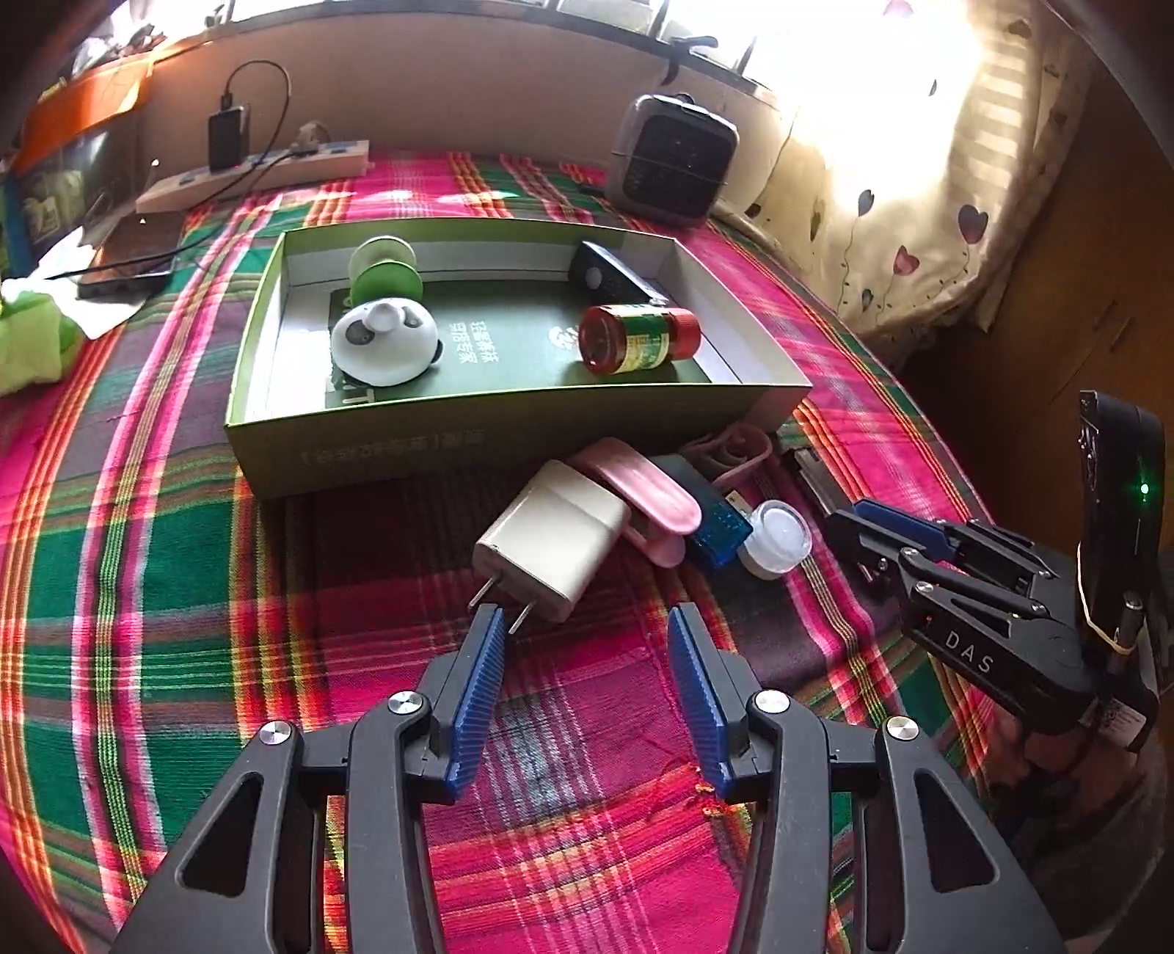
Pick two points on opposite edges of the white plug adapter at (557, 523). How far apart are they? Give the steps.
True size ≈ 4.2 cm
Edges: (512, 596), (586, 478)
Size in pixels = √((586 - 512)² + (596 - 478)²) = 139 px
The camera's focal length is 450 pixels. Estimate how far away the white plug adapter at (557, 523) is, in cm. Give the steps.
Distance = focal length · true size / size in pixels = 450 · 4.2 / 139 = 13.6 cm
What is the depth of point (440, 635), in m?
0.120
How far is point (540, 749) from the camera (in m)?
0.109
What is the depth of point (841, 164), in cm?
43.8
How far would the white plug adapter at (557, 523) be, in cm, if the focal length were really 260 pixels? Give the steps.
Distance = focal length · true size / size in pixels = 260 · 4.2 / 139 = 7.9 cm
